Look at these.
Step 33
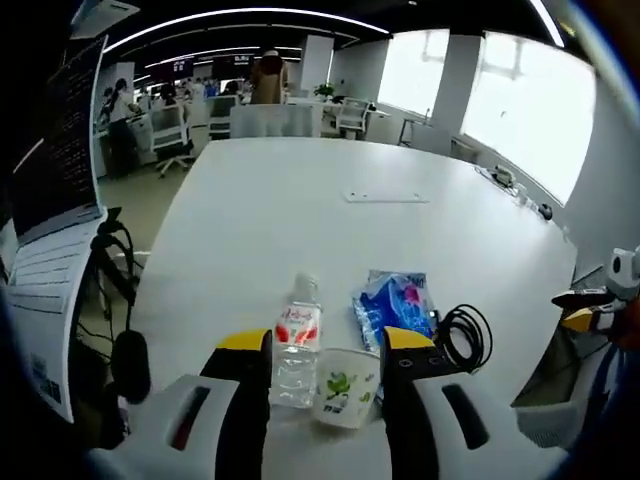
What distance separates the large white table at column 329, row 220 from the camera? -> ~0.449 m.
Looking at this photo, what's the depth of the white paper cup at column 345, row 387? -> ~0.160 m.
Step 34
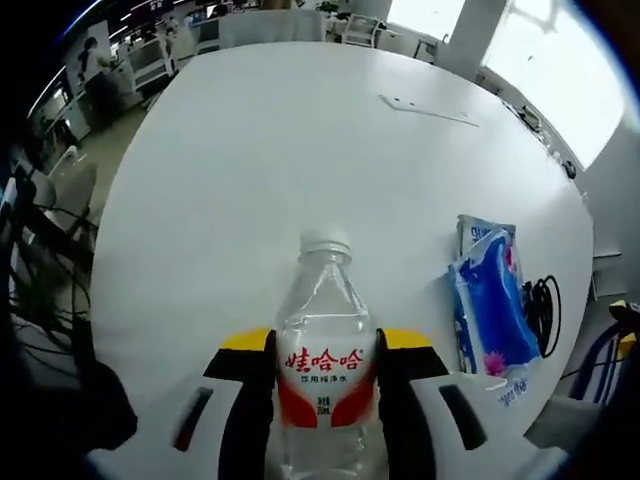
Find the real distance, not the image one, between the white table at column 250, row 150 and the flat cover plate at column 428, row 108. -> ~0.367 m.
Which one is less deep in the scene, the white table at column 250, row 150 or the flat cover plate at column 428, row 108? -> The white table.
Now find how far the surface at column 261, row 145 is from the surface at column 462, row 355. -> ~0.290 m.
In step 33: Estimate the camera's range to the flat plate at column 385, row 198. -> ~0.566 m.
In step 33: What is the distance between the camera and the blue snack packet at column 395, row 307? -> ~0.258 m.
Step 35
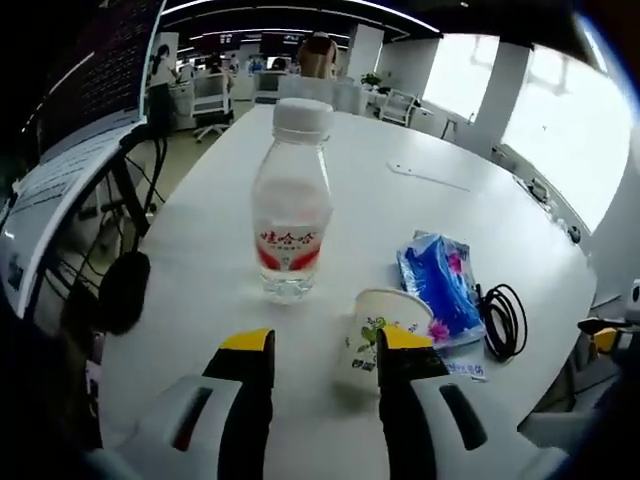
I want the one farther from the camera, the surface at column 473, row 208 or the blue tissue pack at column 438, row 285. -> The surface at column 473, row 208.
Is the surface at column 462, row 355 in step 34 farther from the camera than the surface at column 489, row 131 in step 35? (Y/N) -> N.
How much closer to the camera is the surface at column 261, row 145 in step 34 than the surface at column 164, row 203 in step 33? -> 1.414 m.
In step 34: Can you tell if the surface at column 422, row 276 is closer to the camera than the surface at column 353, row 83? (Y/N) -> Y.
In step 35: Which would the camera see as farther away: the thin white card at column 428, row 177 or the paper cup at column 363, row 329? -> The thin white card.
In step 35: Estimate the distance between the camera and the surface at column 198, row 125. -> ~2.231 m.
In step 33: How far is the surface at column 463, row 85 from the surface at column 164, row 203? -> ~3.989 m.
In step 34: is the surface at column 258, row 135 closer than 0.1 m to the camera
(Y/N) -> N.
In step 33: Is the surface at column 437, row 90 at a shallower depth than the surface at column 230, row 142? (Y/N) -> N.
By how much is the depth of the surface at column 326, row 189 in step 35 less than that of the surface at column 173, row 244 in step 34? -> 0.024 m.
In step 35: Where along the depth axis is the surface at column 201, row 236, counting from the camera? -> ~0.241 m.
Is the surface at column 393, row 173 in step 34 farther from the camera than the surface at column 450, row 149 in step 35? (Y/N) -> N.
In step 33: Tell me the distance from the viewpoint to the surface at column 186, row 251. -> ~0.321 m.
